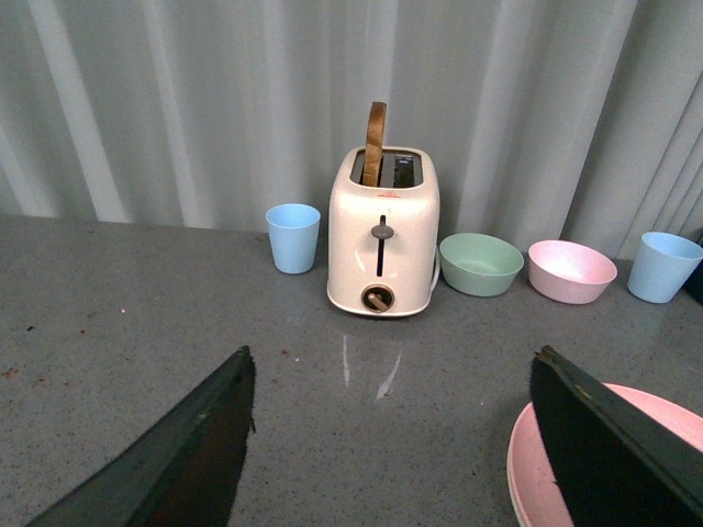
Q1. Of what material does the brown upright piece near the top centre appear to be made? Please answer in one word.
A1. Wood

Q2. I need to line up with the pink plate at (x=538, y=473). How far sideways? Answer in a sentence.
A2. The left-right offset of the pink plate at (x=538, y=473) with respect to the end effector is 0.151m to the right.

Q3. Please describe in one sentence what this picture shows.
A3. A cream-coloured toaster stands on a dark grey surface in front of a pale curtain, with blue cups, a green bowl and a pink bowl beside it, while a pink plate and two dark gripper fingers appear in the foreground.

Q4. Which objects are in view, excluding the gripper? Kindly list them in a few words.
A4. Toaster, cups, bowls, plate, curtain

Q5. How much farther forward along the approach axis is the pink plate at (x=538, y=473) than the fingertips? Answer in a sentence.
A5. The forward distance from the fingertips along the gripper's axis to the pink plate at (x=538, y=473) is 0.156m.

